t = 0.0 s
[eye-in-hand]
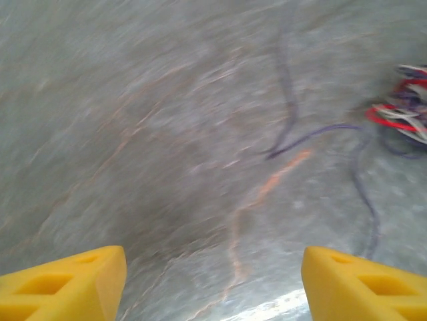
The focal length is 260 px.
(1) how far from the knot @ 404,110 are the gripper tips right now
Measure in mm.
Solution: 202 mm
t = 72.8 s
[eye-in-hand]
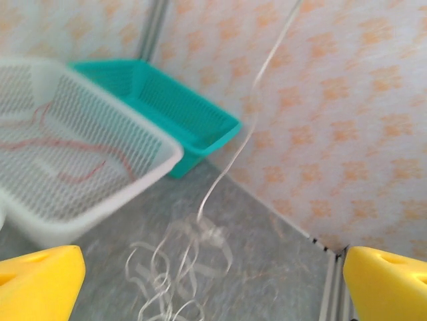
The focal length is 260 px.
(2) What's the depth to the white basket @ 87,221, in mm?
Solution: 270 mm
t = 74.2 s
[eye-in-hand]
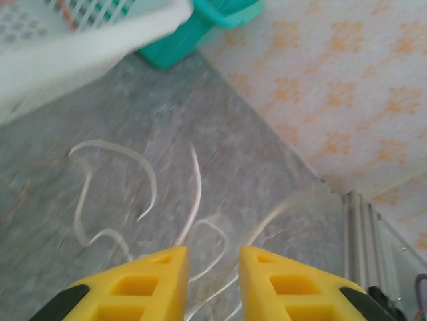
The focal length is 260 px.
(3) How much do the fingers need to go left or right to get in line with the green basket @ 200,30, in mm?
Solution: 15 mm to the left
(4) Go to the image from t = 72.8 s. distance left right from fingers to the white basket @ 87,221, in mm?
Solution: 130 mm to the left
